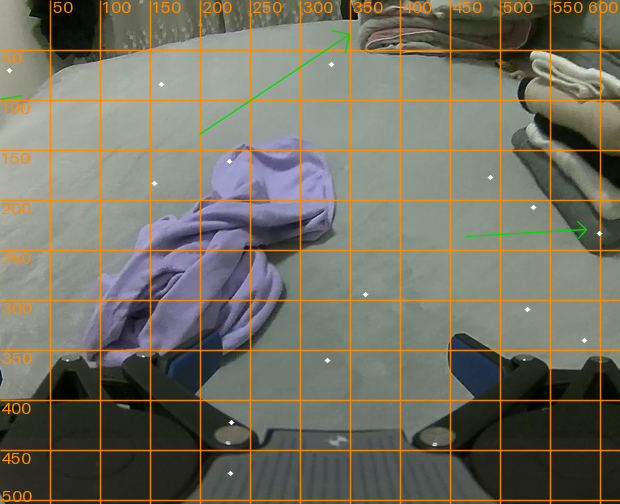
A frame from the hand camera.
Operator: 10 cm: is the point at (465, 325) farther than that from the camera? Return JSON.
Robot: {"result": true}
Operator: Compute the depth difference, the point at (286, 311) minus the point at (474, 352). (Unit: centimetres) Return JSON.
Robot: {"result_cm": 14.8}
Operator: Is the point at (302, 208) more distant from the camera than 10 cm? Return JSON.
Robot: {"result": true}
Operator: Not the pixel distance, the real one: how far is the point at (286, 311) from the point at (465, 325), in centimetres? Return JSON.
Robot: {"result_cm": 13.1}
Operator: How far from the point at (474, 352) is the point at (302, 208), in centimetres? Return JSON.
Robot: {"result_cm": 21.1}
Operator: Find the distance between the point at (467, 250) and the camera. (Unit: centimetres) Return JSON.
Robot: {"result_cm": 28.2}
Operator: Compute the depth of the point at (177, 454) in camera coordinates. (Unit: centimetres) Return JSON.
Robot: {"result_cm": 5.2}
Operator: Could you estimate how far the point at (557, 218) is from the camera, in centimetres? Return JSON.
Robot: {"result_cm": 30.6}
